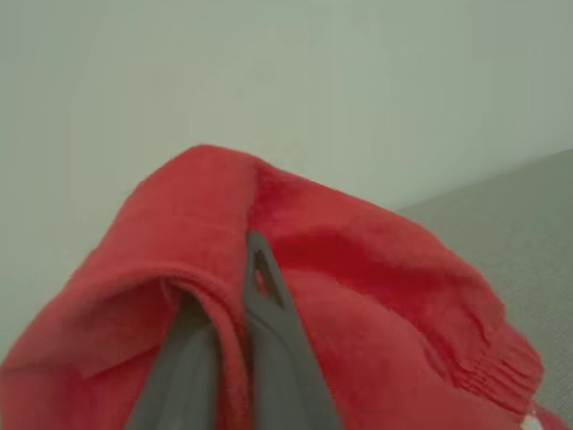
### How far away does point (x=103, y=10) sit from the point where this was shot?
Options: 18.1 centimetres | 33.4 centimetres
33.4 centimetres

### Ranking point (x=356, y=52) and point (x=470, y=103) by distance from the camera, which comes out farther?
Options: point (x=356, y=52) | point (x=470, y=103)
point (x=470, y=103)

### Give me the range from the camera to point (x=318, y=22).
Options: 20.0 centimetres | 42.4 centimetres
42.4 centimetres

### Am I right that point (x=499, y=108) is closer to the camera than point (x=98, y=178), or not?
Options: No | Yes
No

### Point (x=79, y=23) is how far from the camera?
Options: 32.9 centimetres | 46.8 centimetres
32.9 centimetres

